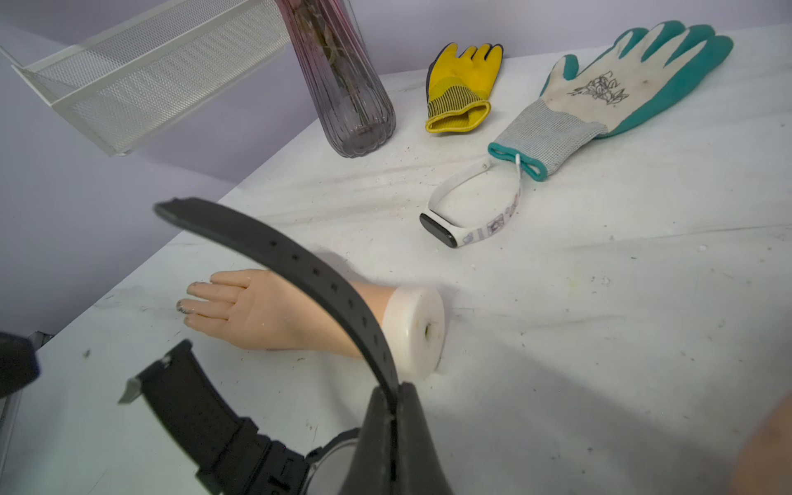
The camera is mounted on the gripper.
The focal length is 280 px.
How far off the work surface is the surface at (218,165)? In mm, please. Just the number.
30
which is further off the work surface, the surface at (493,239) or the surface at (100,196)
surface at (100,196)
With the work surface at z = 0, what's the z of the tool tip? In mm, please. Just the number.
75
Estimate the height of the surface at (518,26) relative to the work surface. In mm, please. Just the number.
28
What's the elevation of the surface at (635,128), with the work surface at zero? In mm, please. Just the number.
0
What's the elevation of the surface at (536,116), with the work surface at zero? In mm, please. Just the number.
18
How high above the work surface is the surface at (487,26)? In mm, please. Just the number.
36
